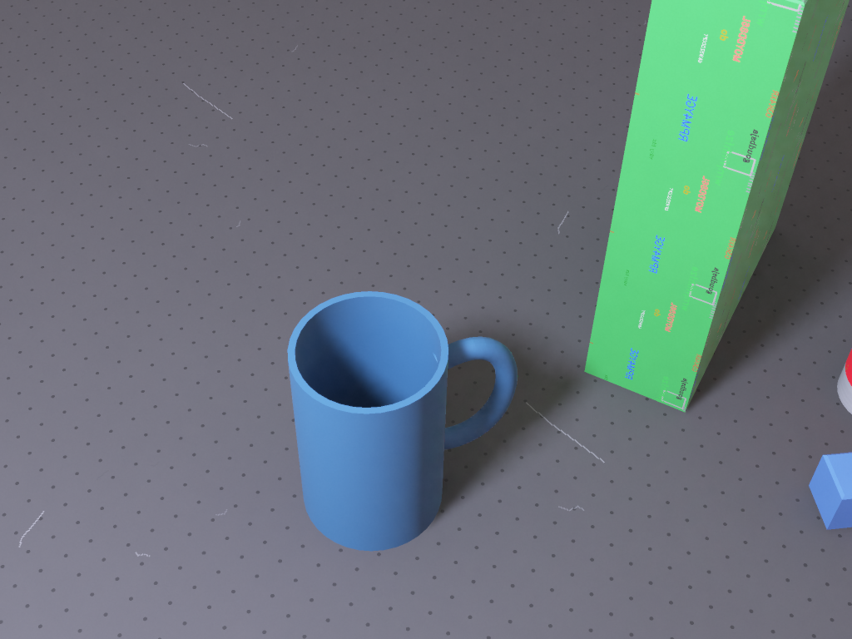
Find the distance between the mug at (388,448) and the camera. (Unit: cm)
Judging by eye, the mug at (388,448) is 47.3 cm from the camera.
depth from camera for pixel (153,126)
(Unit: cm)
From where the picture was taken, pixel (153,126) is about 73.0 cm away.
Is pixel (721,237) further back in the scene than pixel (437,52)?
No.
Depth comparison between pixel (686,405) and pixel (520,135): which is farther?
When pixel (686,405) and pixel (520,135) are compared by camera distance, the farther is pixel (520,135).
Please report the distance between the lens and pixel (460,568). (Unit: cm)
In camera coordinates, pixel (460,568) has a depth of 52.4 cm.
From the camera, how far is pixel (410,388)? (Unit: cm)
From the lens, pixel (410,388) is about 53.3 cm away.
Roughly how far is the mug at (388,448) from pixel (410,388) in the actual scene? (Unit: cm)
The estimated distance from pixel (410,388) to the mug at (388,448) is 6.4 cm.
